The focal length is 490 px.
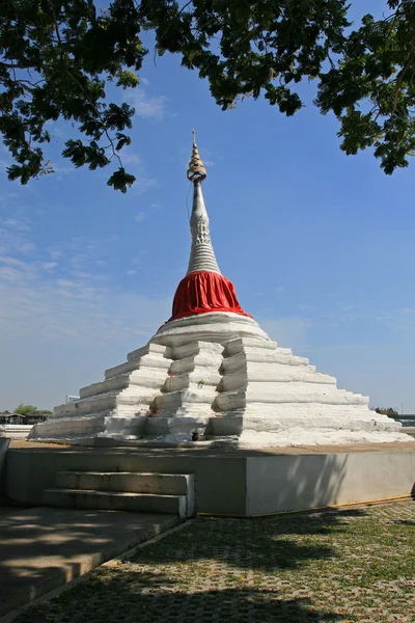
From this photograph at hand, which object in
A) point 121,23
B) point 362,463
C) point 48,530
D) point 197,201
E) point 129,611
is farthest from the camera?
point 197,201

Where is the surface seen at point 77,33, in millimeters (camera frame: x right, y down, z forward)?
(-1879, -4005, 7055)

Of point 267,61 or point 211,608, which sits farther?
point 267,61

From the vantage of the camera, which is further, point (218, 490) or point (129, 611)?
point (218, 490)

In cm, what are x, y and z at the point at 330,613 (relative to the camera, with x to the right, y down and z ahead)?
(82, 202, 327)

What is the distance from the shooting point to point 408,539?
539cm

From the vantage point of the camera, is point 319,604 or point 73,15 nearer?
point 319,604

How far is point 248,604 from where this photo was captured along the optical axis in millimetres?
3422

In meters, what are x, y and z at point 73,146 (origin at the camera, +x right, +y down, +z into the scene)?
(-1.96, -2.40, 7.12)

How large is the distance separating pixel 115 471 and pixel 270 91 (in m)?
6.54

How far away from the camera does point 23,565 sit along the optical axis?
3969 mm

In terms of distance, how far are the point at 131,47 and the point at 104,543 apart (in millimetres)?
6039

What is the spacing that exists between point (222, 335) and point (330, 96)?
10.0m

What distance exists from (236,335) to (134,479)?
990 cm

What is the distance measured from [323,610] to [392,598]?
2.02ft

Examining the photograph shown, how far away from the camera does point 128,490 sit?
672cm

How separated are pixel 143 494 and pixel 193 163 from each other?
1894cm

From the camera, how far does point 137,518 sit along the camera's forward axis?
5.88 meters

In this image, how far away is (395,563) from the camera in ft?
14.7

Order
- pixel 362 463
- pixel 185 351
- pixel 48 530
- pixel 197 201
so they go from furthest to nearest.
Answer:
pixel 197 201, pixel 185 351, pixel 362 463, pixel 48 530

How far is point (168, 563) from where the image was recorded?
441cm

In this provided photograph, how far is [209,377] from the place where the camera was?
13680 millimetres

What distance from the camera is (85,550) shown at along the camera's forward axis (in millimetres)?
4410
